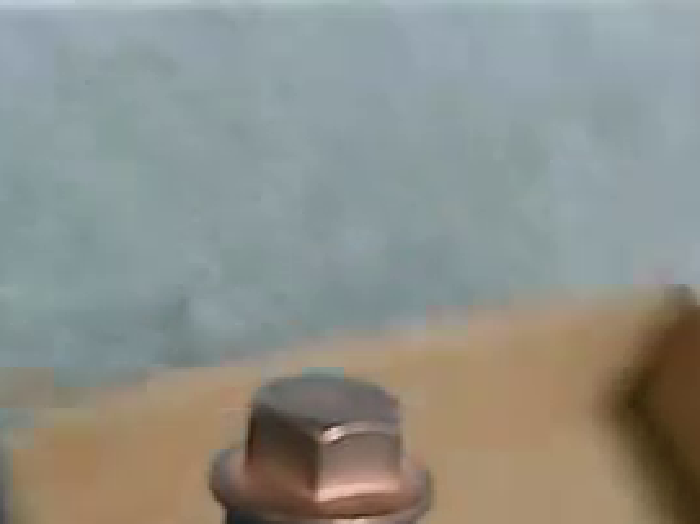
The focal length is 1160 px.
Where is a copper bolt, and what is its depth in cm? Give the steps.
Location: (324, 471)
Opposite edges: (248, 431), (429, 486)
Span in pixels = sqrt((429 - 248)^2 + (486 - 431)^2) = 189 px
Real span: about 1.9 cm
Depth = focal length * real span / span in pixels = 1160 * 1.9 / 189 = 11.7 cm
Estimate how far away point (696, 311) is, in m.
0.26
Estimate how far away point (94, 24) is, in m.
0.37
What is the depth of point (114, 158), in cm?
33.3
